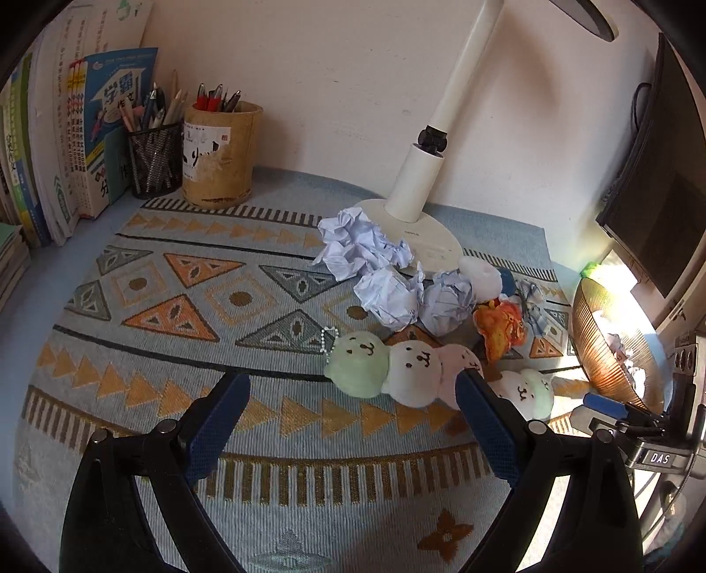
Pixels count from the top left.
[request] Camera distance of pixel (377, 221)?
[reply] 0.323 m
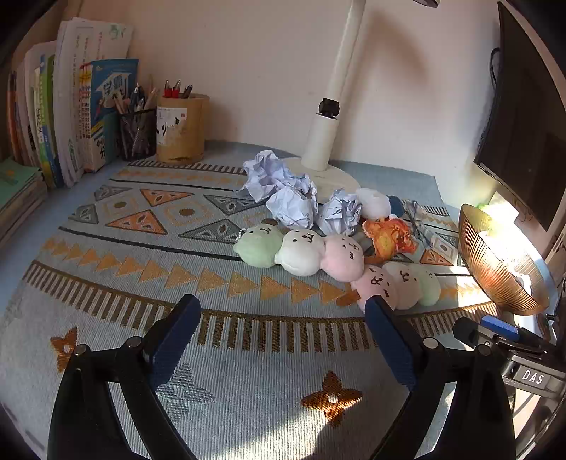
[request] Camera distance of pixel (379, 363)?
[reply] 0.137 m
